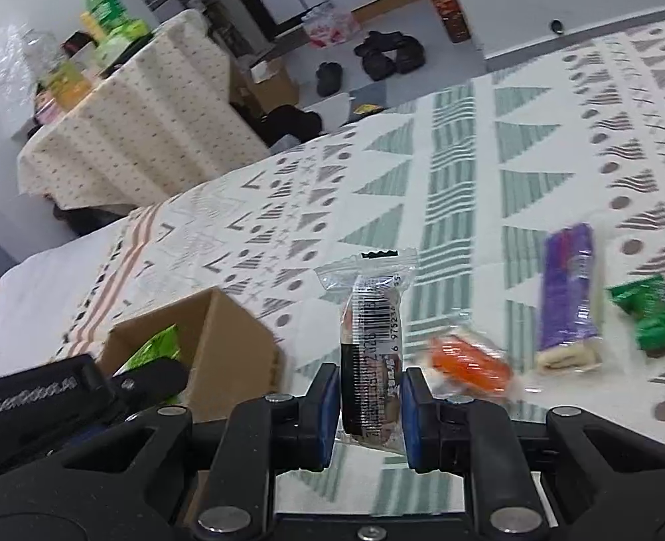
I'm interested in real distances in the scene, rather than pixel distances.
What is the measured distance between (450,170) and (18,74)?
1.819 meters

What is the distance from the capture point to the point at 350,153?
650 millimetres

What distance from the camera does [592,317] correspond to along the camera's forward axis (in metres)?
0.283

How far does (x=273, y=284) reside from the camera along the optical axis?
21.07 inches

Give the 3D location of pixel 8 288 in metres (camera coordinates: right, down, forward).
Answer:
(-0.912, 0.057, 1.177)

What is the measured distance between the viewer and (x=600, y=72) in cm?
46.8

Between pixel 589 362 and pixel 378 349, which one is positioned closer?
pixel 378 349

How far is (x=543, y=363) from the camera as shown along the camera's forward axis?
0.963 ft

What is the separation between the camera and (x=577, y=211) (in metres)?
0.372

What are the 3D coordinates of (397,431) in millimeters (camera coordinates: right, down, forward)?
(16, 42, 124)

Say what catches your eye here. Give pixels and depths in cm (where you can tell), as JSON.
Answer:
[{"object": "green packet", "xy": [654, 315], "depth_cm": 25.2}, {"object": "purple packet", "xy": [569, 298], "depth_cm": 29.8}, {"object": "patterned bedspread", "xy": [589, 151], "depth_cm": 40.7}, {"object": "clear-wrapped dark snack bar", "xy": [371, 343]}, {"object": "orange snack", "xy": [467, 365], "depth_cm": 29.1}, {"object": "box", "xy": [224, 351], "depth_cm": 36.2}]

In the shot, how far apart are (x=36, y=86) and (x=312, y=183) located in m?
1.550

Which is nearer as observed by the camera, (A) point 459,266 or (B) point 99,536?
(B) point 99,536

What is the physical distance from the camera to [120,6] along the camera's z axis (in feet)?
3.248

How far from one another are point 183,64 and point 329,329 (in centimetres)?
79.3

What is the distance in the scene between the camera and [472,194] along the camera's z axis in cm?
46.1

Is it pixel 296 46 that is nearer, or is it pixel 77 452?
pixel 77 452

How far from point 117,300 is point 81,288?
167 millimetres
